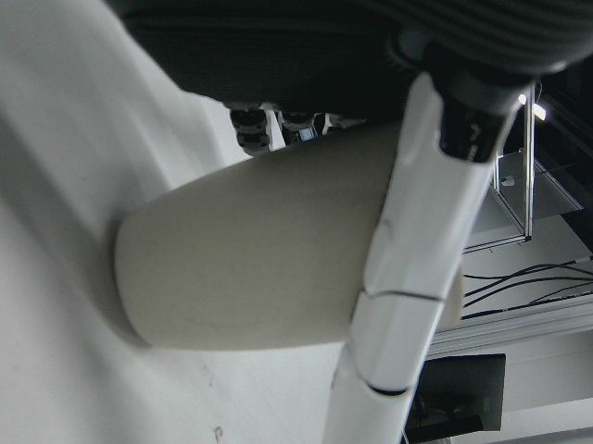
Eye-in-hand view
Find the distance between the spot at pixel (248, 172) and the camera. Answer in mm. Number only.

126

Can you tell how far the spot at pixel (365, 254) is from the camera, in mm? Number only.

107

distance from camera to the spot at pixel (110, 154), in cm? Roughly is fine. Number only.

16

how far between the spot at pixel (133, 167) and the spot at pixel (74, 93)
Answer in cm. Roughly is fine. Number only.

4

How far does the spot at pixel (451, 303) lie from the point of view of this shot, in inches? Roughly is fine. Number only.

4

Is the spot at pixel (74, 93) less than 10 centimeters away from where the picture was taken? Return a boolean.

false

